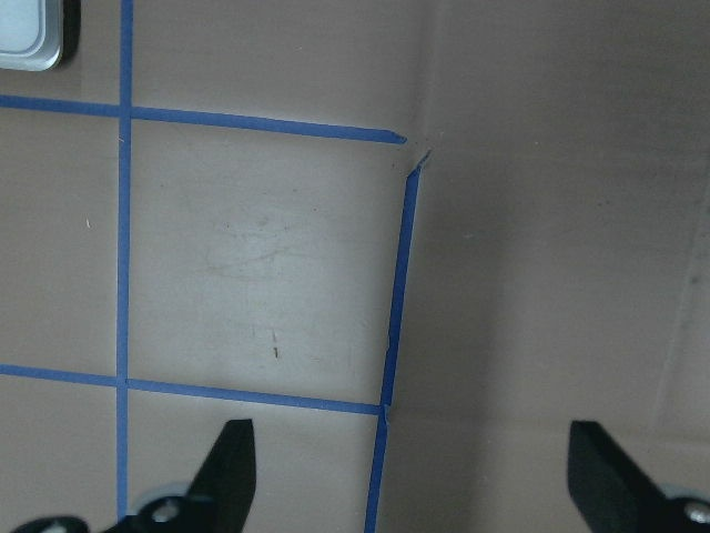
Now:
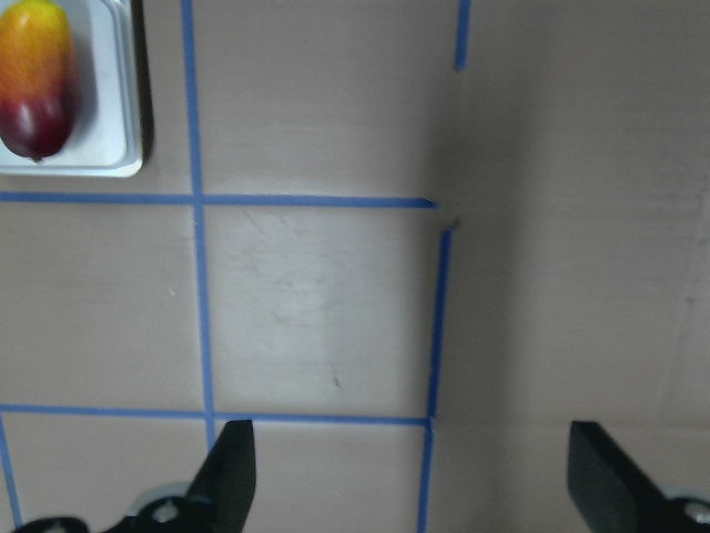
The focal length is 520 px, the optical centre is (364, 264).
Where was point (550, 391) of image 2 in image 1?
[528, 381]
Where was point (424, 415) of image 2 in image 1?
[378, 402]
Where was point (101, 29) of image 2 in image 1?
out of view
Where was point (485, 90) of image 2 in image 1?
[467, 5]
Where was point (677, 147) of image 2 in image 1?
[686, 90]
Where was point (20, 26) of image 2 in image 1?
out of view
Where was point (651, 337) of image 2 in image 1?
[649, 322]
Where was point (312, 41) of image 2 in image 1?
out of view
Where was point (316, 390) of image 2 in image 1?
[251, 359]
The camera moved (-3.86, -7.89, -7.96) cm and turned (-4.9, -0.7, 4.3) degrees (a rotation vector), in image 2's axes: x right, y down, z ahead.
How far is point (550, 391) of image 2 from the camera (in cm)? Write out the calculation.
Same point in image 1: (528, 381)
Lens distortion: small
Corrected for the turn = (528, 381) rotated by (4.9, 0.7, -4.3) degrees = (539, 323)
Shift in y = 323 − 391 = -68 px
Pixels from centre = 323 − 264 = 59 px
Depth = (focal length × move down − pixels from centre × move ahead) ÷ shift = (520 × (-7.89) − 59 × (-7.96)) ÷ (-68) = (-4102.8 − (-469.64)) ÷ (-68) = -3633.16 ÷ (-68) = 53.4 cm
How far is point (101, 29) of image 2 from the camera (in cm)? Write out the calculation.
Same point in image 1: out of view, so can't triangulate
Estimated depth ≈ 42.0 cm
